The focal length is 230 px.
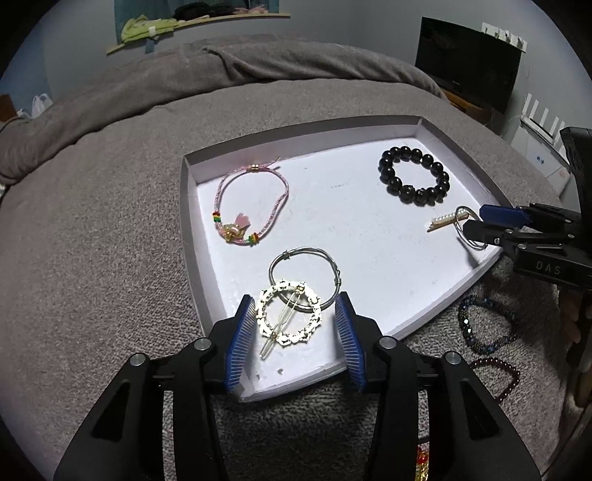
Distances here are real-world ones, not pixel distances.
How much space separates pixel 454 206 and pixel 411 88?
0.584 m

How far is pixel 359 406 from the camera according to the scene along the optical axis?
96 millimetres

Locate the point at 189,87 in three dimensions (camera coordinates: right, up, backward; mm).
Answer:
(-258, 380, -413)

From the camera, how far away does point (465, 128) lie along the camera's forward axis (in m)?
0.364

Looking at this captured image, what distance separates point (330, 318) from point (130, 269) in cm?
15.8

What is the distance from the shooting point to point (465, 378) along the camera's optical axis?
0.051 meters

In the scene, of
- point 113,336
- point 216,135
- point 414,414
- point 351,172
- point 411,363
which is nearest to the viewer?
point 414,414

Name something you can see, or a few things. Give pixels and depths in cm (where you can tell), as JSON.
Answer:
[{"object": "dark red bead bracelet", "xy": [499, 374]}, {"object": "pink cord bracelet", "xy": [251, 201]}, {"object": "black bead bracelet", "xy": [414, 180]}, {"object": "dark blue bead bracelet", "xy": [485, 322]}, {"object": "white round hair clip", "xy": [291, 314], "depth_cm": 13.3}, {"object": "silver bangle", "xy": [305, 255]}]

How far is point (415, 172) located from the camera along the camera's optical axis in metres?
0.219

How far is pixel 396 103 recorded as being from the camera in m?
0.400

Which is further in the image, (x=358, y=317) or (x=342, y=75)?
(x=342, y=75)

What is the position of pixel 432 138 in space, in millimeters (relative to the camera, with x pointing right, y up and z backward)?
(179, 139, -237)

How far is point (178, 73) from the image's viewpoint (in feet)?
1.280

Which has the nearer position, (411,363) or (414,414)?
(414,414)

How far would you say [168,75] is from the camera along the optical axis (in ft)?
1.261

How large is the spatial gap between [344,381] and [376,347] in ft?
0.157

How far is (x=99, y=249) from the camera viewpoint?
159 mm

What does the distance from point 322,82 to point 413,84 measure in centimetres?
36.8
